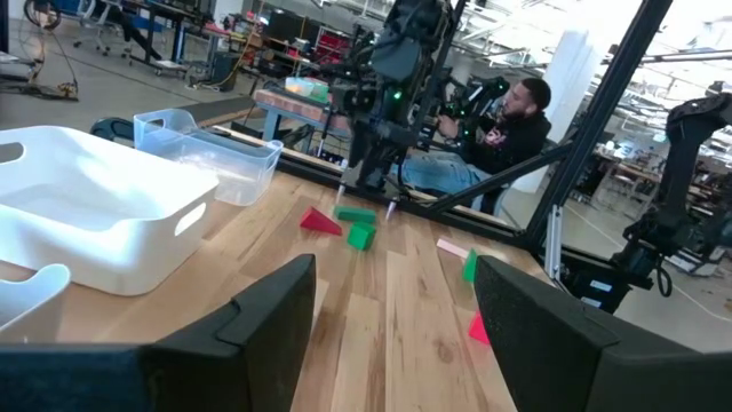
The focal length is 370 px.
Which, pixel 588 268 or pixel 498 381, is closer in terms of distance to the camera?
pixel 498 381

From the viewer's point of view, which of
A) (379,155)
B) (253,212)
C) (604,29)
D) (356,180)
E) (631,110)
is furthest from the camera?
(631,110)

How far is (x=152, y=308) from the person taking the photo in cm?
32.1

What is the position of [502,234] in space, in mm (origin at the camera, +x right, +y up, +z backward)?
(283, -51, -781)

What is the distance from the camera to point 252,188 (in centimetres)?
54.6

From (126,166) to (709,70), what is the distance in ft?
16.851

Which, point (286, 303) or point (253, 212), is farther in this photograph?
point (253, 212)

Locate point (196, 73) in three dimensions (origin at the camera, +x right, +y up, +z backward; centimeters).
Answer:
(-194.4, 153.3, -415.0)

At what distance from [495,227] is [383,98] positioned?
0.422 m

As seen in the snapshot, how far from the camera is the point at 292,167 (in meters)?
0.765

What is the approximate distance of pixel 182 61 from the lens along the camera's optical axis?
4.126 metres

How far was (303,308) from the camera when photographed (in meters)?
0.090

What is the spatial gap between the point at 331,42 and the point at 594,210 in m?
3.232

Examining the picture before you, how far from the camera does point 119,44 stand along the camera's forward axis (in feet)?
14.068

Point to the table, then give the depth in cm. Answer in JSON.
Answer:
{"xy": [383, 303], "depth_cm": 44.0}

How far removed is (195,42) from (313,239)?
14.373 feet

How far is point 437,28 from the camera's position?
0.518 meters

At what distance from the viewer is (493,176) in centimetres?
75.0
